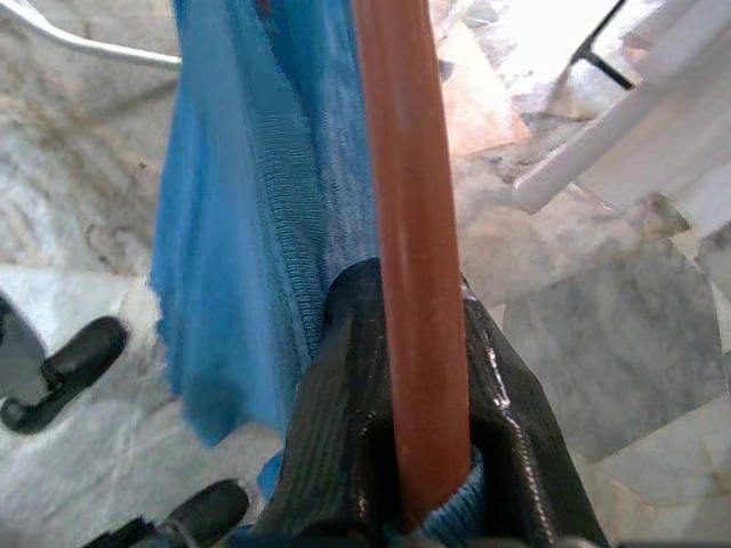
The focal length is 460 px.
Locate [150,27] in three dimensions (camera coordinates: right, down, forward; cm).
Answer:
(-41.8, -47.4, 89.5)

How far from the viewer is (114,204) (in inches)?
30.24

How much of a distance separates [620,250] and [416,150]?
1012 millimetres

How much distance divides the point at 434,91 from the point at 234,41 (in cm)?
8.5

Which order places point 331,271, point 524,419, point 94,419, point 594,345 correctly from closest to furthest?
point 524,419 → point 331,271 → point 94,419 → point 594,345

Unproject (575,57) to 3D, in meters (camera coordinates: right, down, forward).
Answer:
(0.487, -0.499, 1.073)

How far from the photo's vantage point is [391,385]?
0.060 m

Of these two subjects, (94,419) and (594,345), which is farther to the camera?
(594,345)

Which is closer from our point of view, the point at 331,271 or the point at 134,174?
the point at 331,271

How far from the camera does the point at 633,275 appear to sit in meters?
0.920

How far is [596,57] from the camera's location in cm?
104.2

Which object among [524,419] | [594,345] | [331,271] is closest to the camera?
[524,419]

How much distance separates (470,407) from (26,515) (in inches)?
30.64

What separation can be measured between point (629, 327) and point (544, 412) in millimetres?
953

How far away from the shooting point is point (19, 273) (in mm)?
710

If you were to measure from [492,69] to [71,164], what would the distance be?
0.863m

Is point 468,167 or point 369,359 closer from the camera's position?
point 369,359

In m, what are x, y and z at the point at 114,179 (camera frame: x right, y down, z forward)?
(-0.424, -0.156, 0.782)

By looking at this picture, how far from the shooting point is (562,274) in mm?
889

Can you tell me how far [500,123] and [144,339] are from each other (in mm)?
798

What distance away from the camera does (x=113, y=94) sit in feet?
2.741

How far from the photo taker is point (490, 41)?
105.8 cm

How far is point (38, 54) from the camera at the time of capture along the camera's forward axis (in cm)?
83.8
